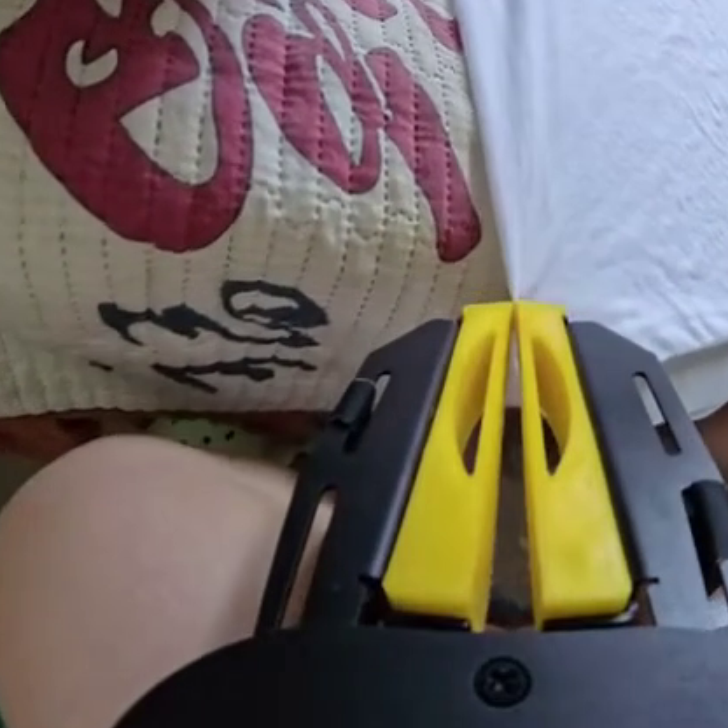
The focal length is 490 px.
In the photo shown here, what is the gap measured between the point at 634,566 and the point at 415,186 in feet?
0.619

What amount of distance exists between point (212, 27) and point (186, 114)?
0.044 m

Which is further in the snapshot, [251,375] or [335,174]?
[251,375]

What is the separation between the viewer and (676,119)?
0.288 metres

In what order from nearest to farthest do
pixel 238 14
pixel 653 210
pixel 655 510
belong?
pixel 655 510, pixel 238 14, pixel 653 210

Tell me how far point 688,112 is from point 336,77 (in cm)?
29.7

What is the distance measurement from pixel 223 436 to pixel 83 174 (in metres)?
0.263

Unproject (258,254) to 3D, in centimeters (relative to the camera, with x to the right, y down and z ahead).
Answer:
(-4.5, -4.3, 20.1)

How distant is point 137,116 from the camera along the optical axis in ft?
0.533

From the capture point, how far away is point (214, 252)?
0.635 ft

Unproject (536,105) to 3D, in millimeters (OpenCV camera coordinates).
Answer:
(91, -145, 239)

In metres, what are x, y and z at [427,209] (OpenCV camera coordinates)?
(0.027, -0.070, 0.216)

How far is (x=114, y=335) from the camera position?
0.720 feet

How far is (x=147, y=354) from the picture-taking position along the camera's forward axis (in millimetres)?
244

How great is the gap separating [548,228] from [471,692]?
0.755 feet

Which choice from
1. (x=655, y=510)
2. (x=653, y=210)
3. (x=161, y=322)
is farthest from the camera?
(x=653, y=210)

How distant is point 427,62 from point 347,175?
85mm

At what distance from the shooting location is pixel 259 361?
0.915 feet

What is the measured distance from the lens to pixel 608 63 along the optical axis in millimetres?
261

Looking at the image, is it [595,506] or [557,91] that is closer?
[595,506]

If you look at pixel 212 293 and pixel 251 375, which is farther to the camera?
pixel 251 375

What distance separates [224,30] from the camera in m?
0.177

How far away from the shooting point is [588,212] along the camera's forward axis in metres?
0.245
